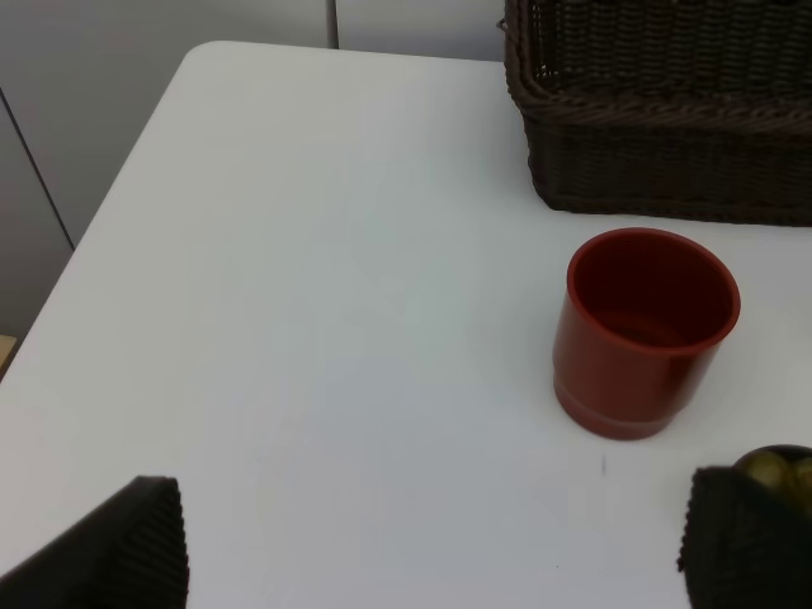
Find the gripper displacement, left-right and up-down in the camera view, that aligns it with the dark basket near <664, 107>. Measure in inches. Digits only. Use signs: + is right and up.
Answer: 5.5, 0.4
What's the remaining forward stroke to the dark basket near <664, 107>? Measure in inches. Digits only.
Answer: 13.4
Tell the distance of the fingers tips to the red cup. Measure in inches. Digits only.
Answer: 12.9
